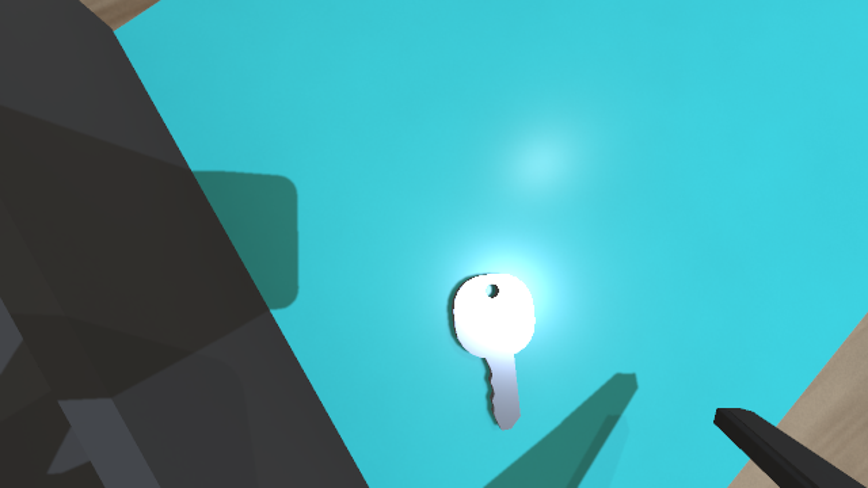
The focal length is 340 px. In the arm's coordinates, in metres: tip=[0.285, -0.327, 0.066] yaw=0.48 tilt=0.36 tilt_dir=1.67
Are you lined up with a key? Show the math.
Key: at (495, 334)
Spot straight below the gripper: (469, 390)
Error right in the picture ~ 0.007 m
Error up in the picture ~ 0.016 m
Picture right, in the arm's axes = (cos(yaw), sin(yaw)) = (cos(0.48), sin(0.48)) = (0.887, 0.462)
Picture up, in the arm's axes = (-sin(yaw), cos(yaw)) = (-0.462, 0.887)
Move = error right * picture right + error up * picture up = 0.007 * (0.887, 0.462) + 0.016 * (-0.462, 0.887) = (-0.001, 0.017) m
Goal = tip + move = (0.285, -0.327) + (-0.001, 0.017) = (0.284, -0.310) m
Length of the move = sqrt((-0.001)**2 + 0.017**2) = 0.017 m
Lined up (within 0.02 m)? 0.017 < 0.02, so yes
